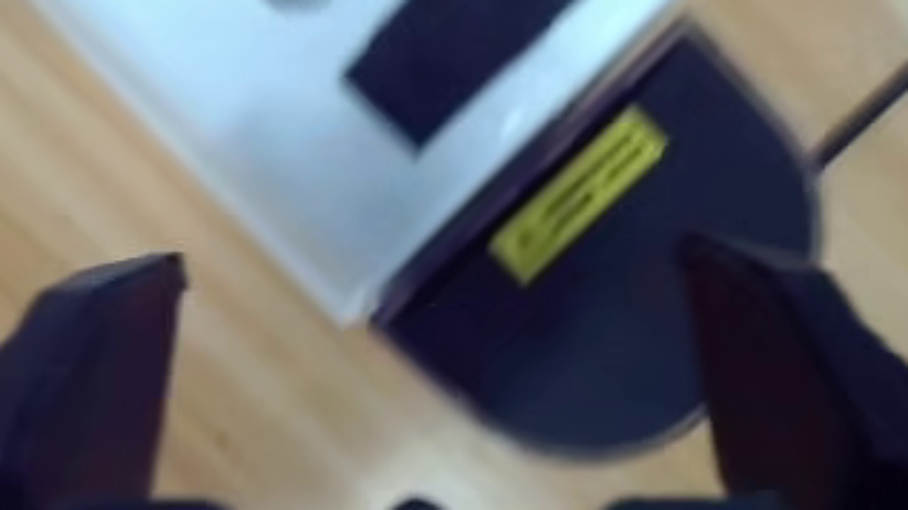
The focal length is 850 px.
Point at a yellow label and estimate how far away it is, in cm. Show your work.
Position in the image: (580, 196)
Edge pixels: (503, 268), (655, 121)
Span in pixels = √((655 − 503)² + (268 − 121)²) = 211 px
True span ≈ 4.9 cm
Depth = focal length × true span ÷ span in pixels = 850 × 4.9 ÷ 211 = 19.7 cm
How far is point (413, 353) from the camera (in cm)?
18.9
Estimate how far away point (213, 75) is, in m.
0.15
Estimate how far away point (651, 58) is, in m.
0.20
